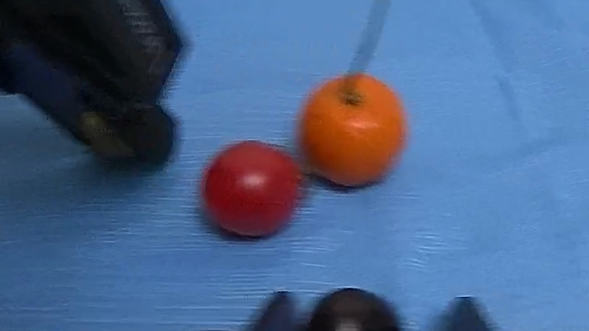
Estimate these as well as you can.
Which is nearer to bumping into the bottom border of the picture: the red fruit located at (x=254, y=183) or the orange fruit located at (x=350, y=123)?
the red fruit
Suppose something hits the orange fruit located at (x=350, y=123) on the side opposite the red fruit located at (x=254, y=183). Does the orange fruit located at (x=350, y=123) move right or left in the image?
left
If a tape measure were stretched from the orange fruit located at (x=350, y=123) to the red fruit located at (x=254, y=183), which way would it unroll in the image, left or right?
left
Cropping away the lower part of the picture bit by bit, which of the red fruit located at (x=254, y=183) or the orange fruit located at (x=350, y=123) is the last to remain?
the orange fruit
